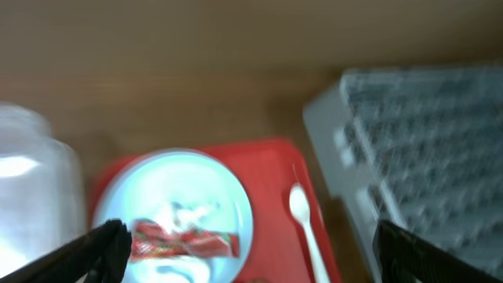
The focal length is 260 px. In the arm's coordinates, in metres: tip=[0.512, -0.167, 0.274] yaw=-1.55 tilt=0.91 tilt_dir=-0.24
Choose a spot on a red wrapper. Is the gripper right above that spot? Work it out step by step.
Red wrapper: at (201, 244)
Going straight down, the gripper lands at: (184, 246)
Gap right in the image ≈ 0.022 m
Gap up in the image ≈ 0.004 m
Image right, in the arm's axes = (cos(yaw), sin(yaw)) = (cos(-1.55), sin(-1.55)) = (0.021, -1.000)
Image up, in the arm's axes = (-sin(yaw), cos(yaw)) = (1.000, 0.021)
Move = gap right × image right + gap up × image up = 0.022 × (0.021, -1.000) + 0.004 × (1.000, 0.021) = (0.004, -0.022) m
New position = tip + move = (0.512, -0.167) + (0.004, -0.022) = (0.516, -0.189) m
Length of the move = √(0.004² + (-0.022)²) = 0.022 m
Lined up (within 0.02 m)? 0.022 ≥ 0.02, so no
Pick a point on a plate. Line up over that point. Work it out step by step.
Plate: at (178, 176)
Going straight down, the gripper lands at: (184, 246)
Gap right in the image ≈ -0.018 m
Gap up in the image ≈ 0.091 m
Image right, in the arm's axes = (cos(yaw), sin(yaw)) = (cos(-1.55), sin(-1.55)) = (0.021, -1.000)
Image up, in the arm's axes = (-sin(yaw), cos(yaw)) = (1.000, 0.021)
Move = gap right × image right + gap up × image up = -0.018 × (0.021, -1.000) + 0.091 × (1.000, 0.021) = (0.091, 0.020) m
New position = tip + move = (0.512, -0.167) + (0.091, 0.020) = (0.603, -0.147) m
Length of the move = √(0.091² + 0.020²) = 0.093 m
Already lined up (within 0.02 m)? 0.093 ≥ 0.02, so no
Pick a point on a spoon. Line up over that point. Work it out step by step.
Spoon: at (299, 204)
Going straight down, the gripper lands at: (184, 246)
Gap right in the image ≈ 0.167 m
Gap up in the image ≈ 0.063 m
Image right, in the arm's axes = (cos(yaw), sin(yaw)) = (cos(-1.55), sin(-1.55)) = (0.021, -1.000)
Image up, in the arm's axes = (-sin(yaw), cos(yaw)) = (1.000, 0.021)
Move = gap right × image right + gap up × image up = 0.167 × (0.021, -1.000) + 0.063 × (1.000, 0.021) = (0.067, -0.166) m
New position = tip + move = (0.512, -0.167) + (0.067, -0.166) = (0.579, -0.333) m
Length of the move = √(0.067² + (-0.166)²) = 0.179 m
Already lined up (within 0.02 m)? 0.179 ≥ 0.02, so no
